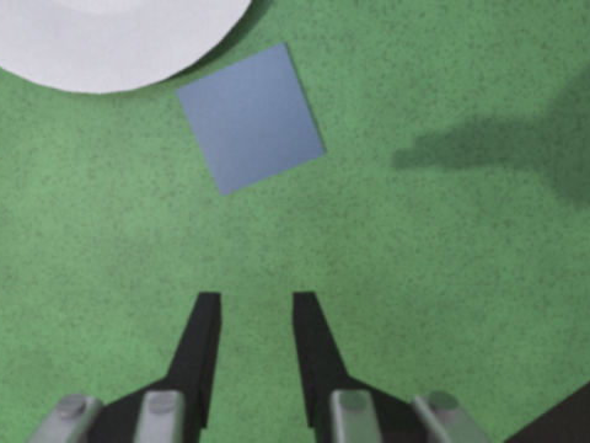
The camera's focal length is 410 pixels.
the spot at (58, 396) depth value (centimeters)	29
estimated depth of the tile at (251, 119) (centimeters)	24
the spot at (243, 244) depth from viewpoint (centimeters)	27
the tile at (251, 119) to the spot at (184, 159) dist (centimeters)	5
depth at the spot at (393, 47) (centimeters)	24
the spot at (14, 112) range from camera (centimeters)	24
